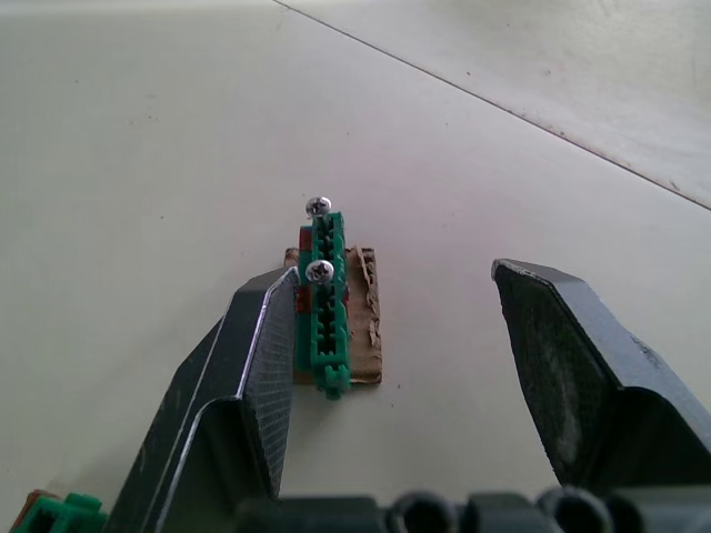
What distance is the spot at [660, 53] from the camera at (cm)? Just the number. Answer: 17.9
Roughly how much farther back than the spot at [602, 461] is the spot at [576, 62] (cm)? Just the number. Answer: 11.3
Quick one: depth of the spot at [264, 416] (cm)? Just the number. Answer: 6.7
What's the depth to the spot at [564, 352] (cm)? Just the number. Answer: 6.9
